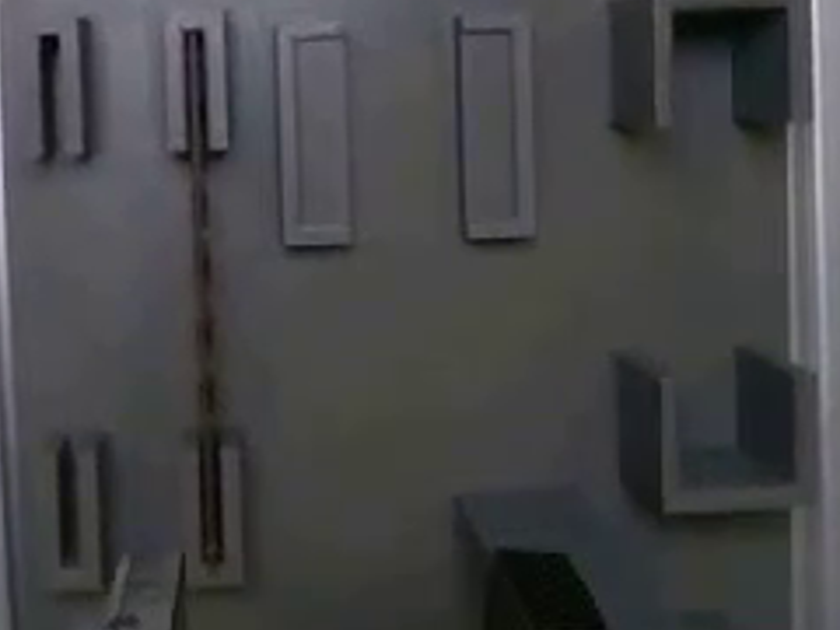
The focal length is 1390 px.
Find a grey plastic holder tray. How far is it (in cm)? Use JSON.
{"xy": [495, 169], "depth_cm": 35.6}
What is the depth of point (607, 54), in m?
0.361
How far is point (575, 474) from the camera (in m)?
0.367
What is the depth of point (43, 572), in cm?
34.8
